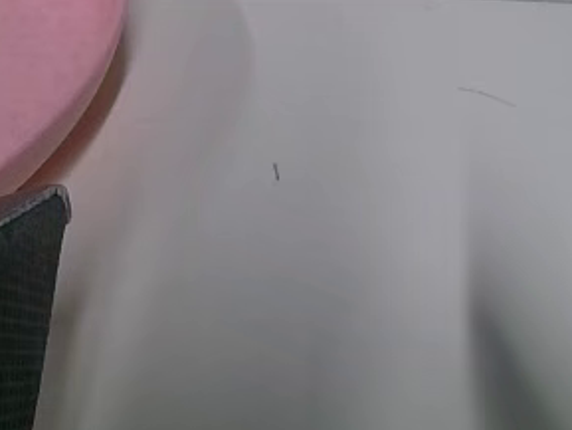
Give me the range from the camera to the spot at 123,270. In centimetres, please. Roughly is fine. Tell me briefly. The distance between the lens and the spot at 123,270 is 16 centimetres.
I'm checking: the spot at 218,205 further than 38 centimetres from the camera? No.
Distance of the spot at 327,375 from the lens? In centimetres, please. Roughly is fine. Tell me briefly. The camera sees the spot at 327,375 at a depth of 14 centimetres.
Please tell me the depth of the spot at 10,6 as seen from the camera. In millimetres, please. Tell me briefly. The distance between the lens and the spot at 10,6 is 216 millimetres.
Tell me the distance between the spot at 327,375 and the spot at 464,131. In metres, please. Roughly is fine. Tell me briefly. A string stretched from the spot at 327,375 to the spot at 464,131 would measure 0.08 metres.
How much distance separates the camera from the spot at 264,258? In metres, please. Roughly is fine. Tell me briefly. The camera is separated from the spot at 264,258 by 0.16 metres.
